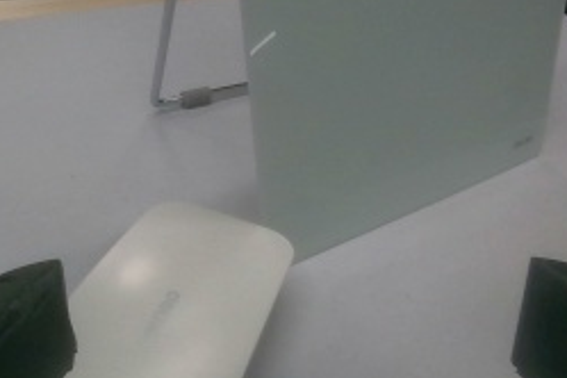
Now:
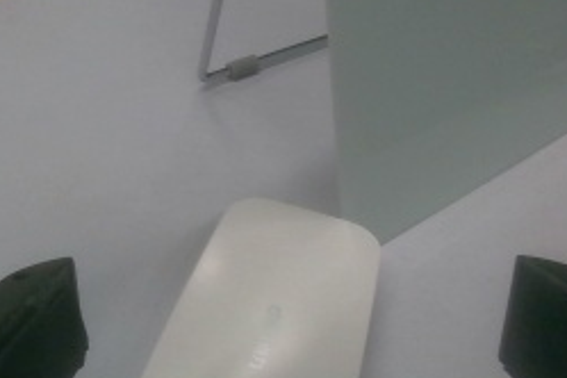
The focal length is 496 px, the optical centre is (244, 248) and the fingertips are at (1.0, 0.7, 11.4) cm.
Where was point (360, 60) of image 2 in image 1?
[280, 73]
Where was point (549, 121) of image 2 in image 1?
[478, 161]
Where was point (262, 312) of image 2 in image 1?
[161, 298]
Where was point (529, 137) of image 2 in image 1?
[458, 174]
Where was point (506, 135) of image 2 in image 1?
[433, 168]
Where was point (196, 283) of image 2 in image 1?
[100, 270]
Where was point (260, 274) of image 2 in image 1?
[166, 266]
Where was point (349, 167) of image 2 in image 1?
[266, 175]
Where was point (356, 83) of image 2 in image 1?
[275, 94]
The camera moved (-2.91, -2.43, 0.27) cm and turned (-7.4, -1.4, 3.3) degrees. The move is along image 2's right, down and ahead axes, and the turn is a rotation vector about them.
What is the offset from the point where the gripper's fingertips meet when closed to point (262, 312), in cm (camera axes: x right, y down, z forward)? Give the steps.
Match in image 1: (161, 298)
Lens distortion: small
Corrected for the turn = (161, 298) rotated by (7.4, 1.4, -3.3) degrees = (175, 238)
Parallax in x = 175 − 262 = -87 px
Pixels from centre = 175 − 244 = -69 px
Depth = (focal length × move right − pixels from centre × move ahead) ÷ parallax = (496 × (-2.91) − (-69) × 0.27) ÷ (-87) = (-1443.36 − (-18.63)) ÷ (-87) = -1424.73 ÷ (-87) = 16.4 cm
Right of the camera = (x − centre x) × depth ÷ focal length = (262 − 244) × 16.4 ÷ 496 = 0.6 cm
Down from the camera = (y − centre y) × depth ÷ focal length = (312 − 248) × 16.4 ÷ 496 = 2.1 cm
From the fingertips = (right, down, depth) − fingertips = (0.6, 2.1, 16.4) − (1.0, 0.7, 11.4) = (-0.4, 1.4, 5.0) cm
Is that point where the fingertips would close? no
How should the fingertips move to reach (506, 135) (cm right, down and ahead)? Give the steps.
Match in image 1: (433, 168)
Lens distortion: small
Corrected for the turn = (433, 168) rotated by (7.4, 1.4, -3.3) degrees = (446, 88)
Parallax in x = 446 − 506 = -60 px
Pixels from centre = 446 − 244 = 202 px
Depth = (focal length × move right − pixels from centre × move ahead) ÷ parallax = (496 × (-2.91) − 202 × 0.27) ÷ (-60) = (-1443.36 − 54.54) ÷ (-60) = -1497.9 ÷ (-60) = 25.0 cm
Right of the camera = (x − centre x) × depth ÷ focal length = (506 − 244) × 25.0 ÷ 496 = 13.2 cm
Down from the camera = (y − centre y) × depth ÷ focal length = (135 − 248) × 25.0 ÷ 496 = -5.7 cm
From the fingertips = (right, down, depth) − fingertips = (13.2, -5.7, 25.0) − (1.0, 0.7, 11.4) = (12.2, -6.4, 13.6) cm
Is that point where the fingertips would close? no
